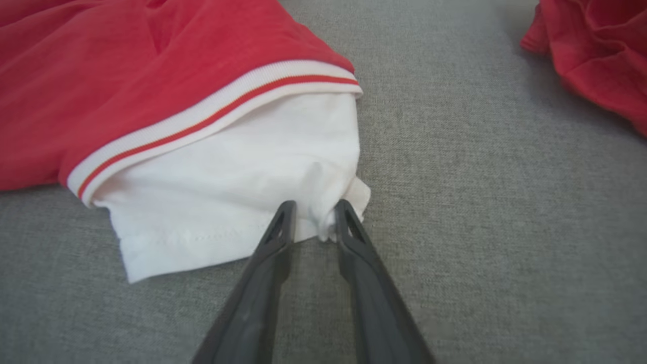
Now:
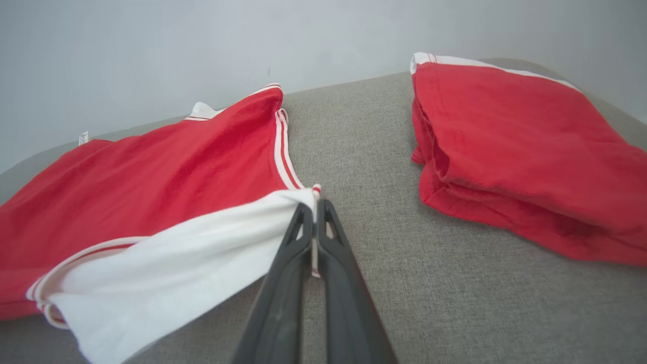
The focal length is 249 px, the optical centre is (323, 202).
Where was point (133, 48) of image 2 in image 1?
out of view
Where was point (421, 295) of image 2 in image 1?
[545, 186]
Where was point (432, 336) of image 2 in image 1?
[563, 231]
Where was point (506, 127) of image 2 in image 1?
out of view
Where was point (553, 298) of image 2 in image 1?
out of view
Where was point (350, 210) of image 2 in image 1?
[442, 86]
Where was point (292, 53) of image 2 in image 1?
out of view
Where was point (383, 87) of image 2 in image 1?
out of view
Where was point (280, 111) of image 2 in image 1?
out of view
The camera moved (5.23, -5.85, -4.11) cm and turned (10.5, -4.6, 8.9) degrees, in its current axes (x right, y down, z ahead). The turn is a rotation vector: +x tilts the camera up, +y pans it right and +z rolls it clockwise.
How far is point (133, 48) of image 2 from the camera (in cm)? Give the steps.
Same point in image 1: out of view, so can't triangulate
Depth by eye: about 50.6 cm
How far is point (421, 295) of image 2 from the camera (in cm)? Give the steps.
Same point in image 1: (545, 186)
Lens distortion: too large to triangulate
Depth by eye: about 14.4 cm
